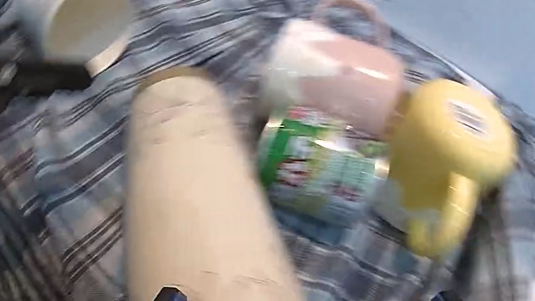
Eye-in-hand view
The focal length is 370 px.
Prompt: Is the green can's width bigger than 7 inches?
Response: no

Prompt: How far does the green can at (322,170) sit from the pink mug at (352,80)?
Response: roughly 2.9 inches

